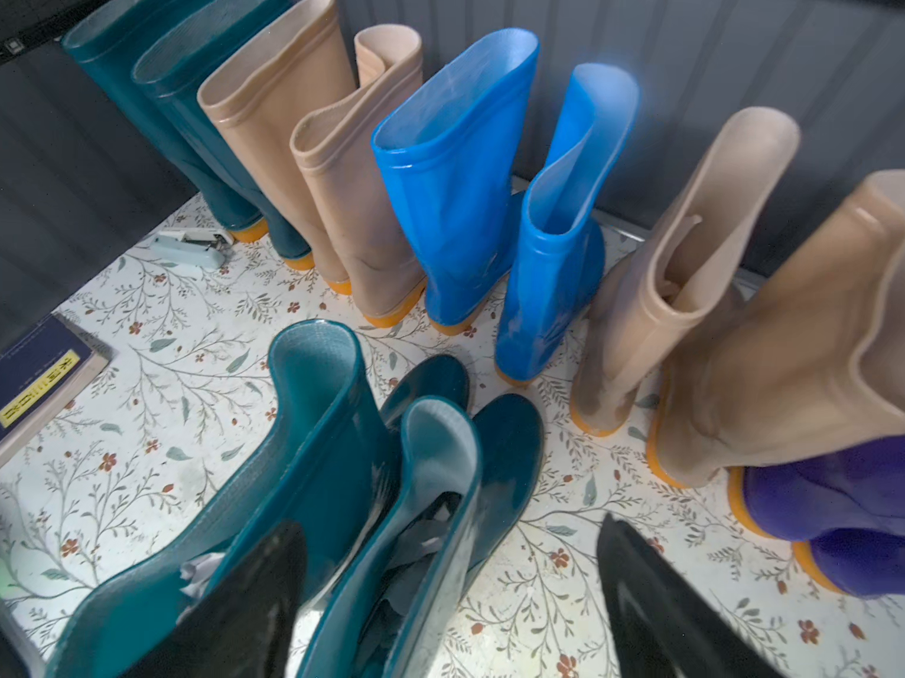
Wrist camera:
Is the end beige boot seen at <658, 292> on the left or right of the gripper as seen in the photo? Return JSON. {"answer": "right"}
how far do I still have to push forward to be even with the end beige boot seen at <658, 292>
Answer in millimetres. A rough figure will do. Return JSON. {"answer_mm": 141}
